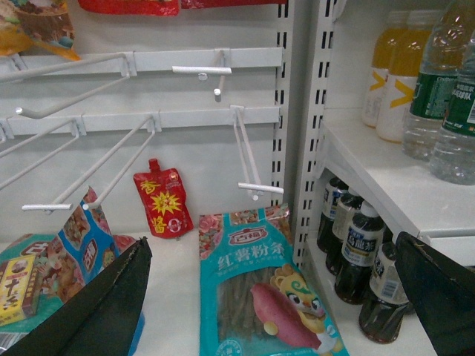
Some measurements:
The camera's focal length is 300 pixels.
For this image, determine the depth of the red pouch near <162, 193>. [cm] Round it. 61
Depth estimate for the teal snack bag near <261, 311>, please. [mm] 435
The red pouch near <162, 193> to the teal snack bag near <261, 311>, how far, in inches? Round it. 12
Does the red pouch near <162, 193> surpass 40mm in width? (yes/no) Yes.
